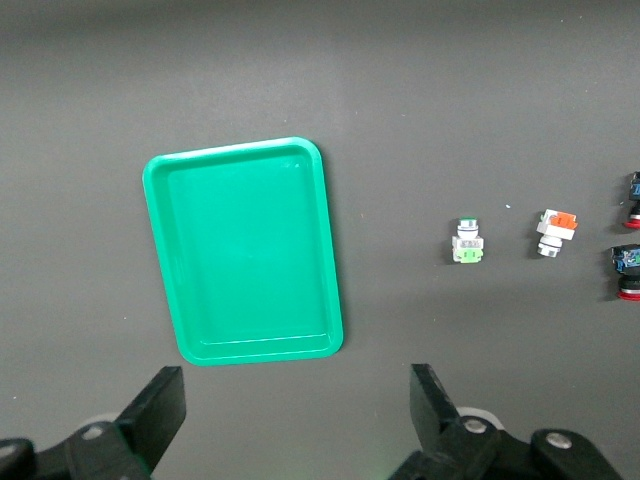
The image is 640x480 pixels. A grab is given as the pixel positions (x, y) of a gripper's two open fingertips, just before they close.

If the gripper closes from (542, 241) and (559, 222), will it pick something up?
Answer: No

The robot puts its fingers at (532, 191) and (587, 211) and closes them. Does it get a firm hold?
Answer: No

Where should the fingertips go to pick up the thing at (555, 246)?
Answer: [[532, 255], [570, 207]]

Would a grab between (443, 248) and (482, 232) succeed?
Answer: Yes

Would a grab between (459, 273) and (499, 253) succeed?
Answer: No

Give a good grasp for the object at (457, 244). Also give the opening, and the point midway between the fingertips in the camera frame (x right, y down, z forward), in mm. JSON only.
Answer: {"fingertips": [[444, 238], [485, 238]], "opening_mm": 59, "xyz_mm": [206, -8, 562]}

